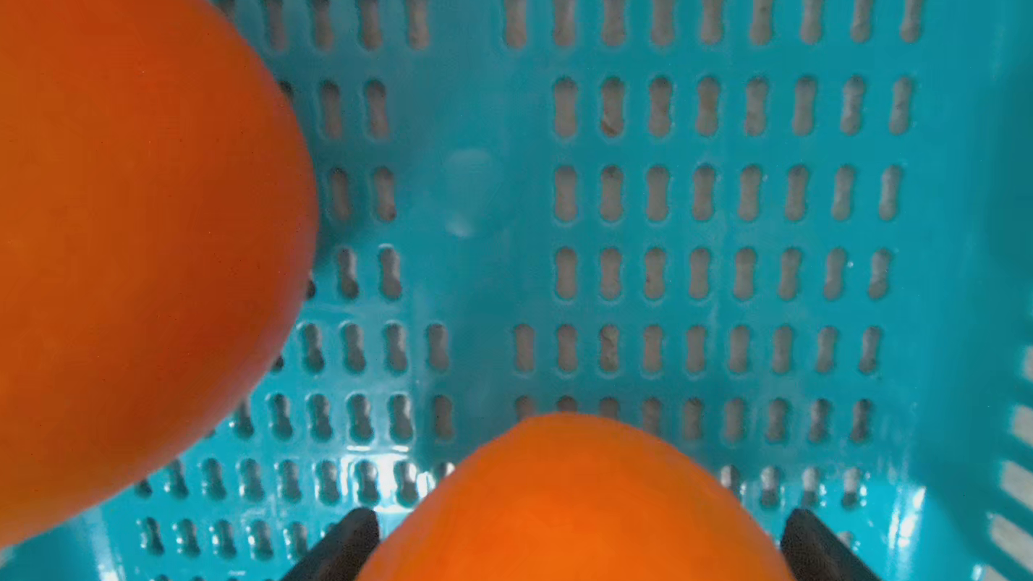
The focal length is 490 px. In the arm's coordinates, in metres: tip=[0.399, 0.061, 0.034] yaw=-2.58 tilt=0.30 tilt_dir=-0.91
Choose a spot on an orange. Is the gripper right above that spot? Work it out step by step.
Orange: at (112, 197)
Where the gripper would land: (582, 463)
Gap right in the picture ≈ -0.056 m
Gap up in the picture ≈ 0.061 m
Picture right, in the arm's axes = (cos(yaw), sin(yaw)) = (cos(-2.58), sin(-2.58)) = (-0.846, -0.533)
Picture up, in the arm's axes = (-sin(yaw), cos(yaw)) = (0.533, -0.846)
Move = gap right × picture right + gap up × picture up = -0.056 × (-0.846, -0.533) + 0.061 × (0.533, -0.846) = (0.080, -0.022) m
New position = tip + move = (0.399, 0.061) + (0.080, -0.022) = (0.479, 0.039) m
Distance to move = √(0.080² + (-0.022)²) = 0.083 m
Lined up (within 0.02 m)? 0.083 ≥ 0.02, so no
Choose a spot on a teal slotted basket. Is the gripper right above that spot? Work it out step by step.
Teal slotted basket: at (792, 106)
Where the gripper would land: (582, 463)
Gap right in the picture ≈ 0.041 m
Gap up in the picture ≈ 0.077 m
Picture right, in the arm's axes = (cos(yaw), sin(yaw)) = (cos(-2.58), sin(-2.58)) = (-0.846, -0.533)
Picture up, in the arm's axes = (-sin(yaw), cos(yaw)) = (0.533, -0.846)
Move = gap right × picture right + gap up × picture up = 0.041 × (-0.846, -0.533) + 0.077 × (0.533, -0.846) = (0.006, -0.087) m
New position = tip + move = (0.399, 0.061) + (0.006, -0.087) = (0.405, -0.026) m
Distance to move = √(0.006² + (-0.087)²) = 0.087 m
Lined up (within 0.02 m)? 0.087 ≥ 0.02, so no
